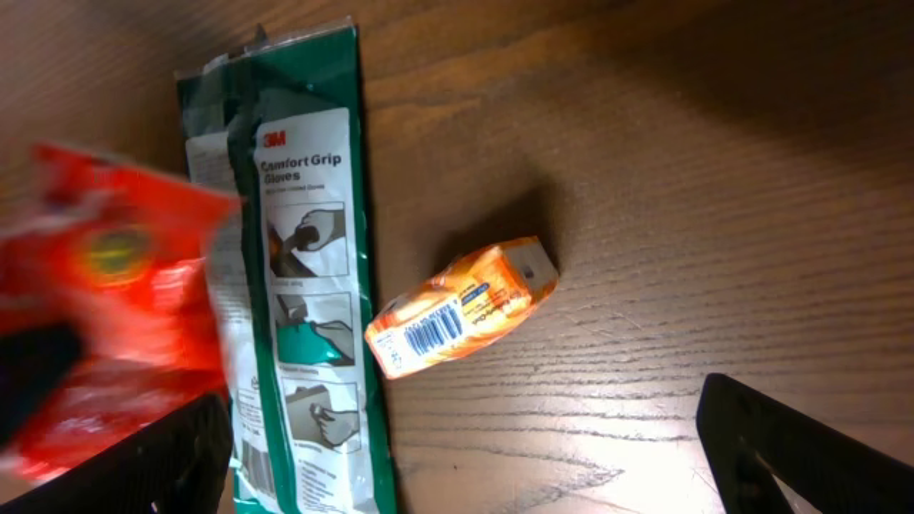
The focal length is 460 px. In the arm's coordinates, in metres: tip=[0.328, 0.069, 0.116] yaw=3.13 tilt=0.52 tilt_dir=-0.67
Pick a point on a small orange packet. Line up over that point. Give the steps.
Small orange packet: pixel (467, 306)
Going straight down, the gripper lands at: (570, 301)
Offset right in the picture ≈ -0.028 m
Offset up in the picture ≈ 0.007 m
Picture right, in the arm's axes = (cos(yaw), sin(yaw)) = (cos(3.13), sin(3.13)) = (-1.000, 0.012)
Picture up, in the arm's axes = (-sin(yaw), cos(yaw)) = (-0.012, -1.000)
Move = offset right × picture right + offset up × picture up = -0.028 × (-1.000, 0.012) + 0.007 × (-0.012, -1.000) = (0.028, -0.007) m
Target = tip + move = (0.328, 0.069) + (0.028, -0.007) = (0.356, 0.062) m
Length of the move = √(0.028² + (-0.007)²) = 0.029 m
Lined up already (within 0.02 m)? 0.029 ≥ 0.02, so no
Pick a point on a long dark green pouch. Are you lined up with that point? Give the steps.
Long dark green pouch: pixel (272, 97)
Going straight down, the gripper lands at: (570, 301)
Offset right in the picture ≈ -0.162 m
Offset up in the picture ≈ 0.101 m
Picture right, in the arm's axes = (cos(yaw), sin(yaw)) = (cos(3.13), sin(3.13)) = (-1.000, 0.012)
Picture up, in the arm's axes = (-sin(yaw), cos(yaw)) = (-0.012, -1.000)
Move = offset right × picture right + offset up × picture up = -0.162 × (-1.000, 0.012) + 0.101 × (-0.012, -1.000) = (0.161, -0.103) m
Target = tip + move = (0.328, 0.069) + (0.161, -0.103) = (0.489, -0.034) m
Length of the move = √(0.161² + (-0.103)²) = 0.191 m
Lined up (within 0.02 m)? 0.191 ≥ 0.02, so no
